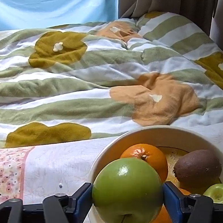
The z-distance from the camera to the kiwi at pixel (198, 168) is 23.2 cm.
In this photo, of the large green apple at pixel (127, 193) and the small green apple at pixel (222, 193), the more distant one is the small green apple.
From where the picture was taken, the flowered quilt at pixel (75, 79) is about 73.1 cm away.
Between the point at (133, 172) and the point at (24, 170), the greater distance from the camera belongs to the point at (24, 170).
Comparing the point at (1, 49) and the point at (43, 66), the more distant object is the point at (1, 49).
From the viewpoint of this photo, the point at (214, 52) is 85.2 cm away.
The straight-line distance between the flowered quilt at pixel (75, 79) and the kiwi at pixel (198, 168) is 57.9 cm.
